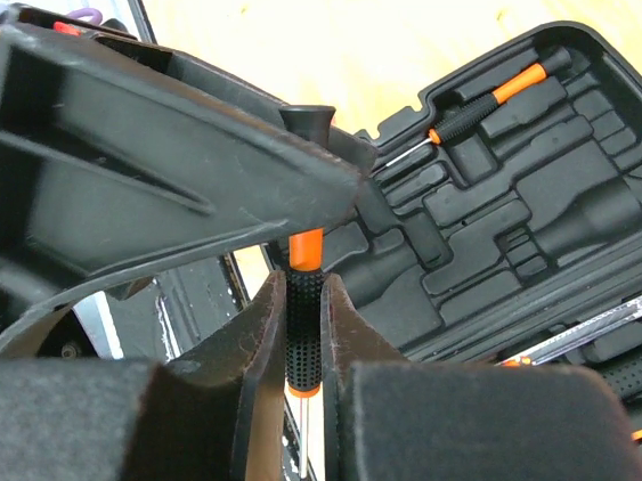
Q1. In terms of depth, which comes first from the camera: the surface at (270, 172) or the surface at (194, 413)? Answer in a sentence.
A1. In the comparison between the surface at (270, 172) and the surface at (194, 413), the closer to the camera is the surface at (194, 413).

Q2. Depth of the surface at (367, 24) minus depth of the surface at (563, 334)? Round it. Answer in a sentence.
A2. In this image, the surface at (367, 24) is behind the surface at (563, 334) by roughly 8 cm.

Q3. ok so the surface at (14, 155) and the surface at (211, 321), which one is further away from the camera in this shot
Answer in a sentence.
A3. Of the surface at (14, 155) and the surface at (211, 321), the camera is farther from the surface at (211, 321).

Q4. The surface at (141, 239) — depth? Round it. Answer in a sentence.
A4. The camera sees the surface at (141, 239) at a depth of 11 cm.

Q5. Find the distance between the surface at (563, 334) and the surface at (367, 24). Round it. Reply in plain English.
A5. Straight-line distance, the surface at (563, 334) to the surface at (367, 24): 26 cm.

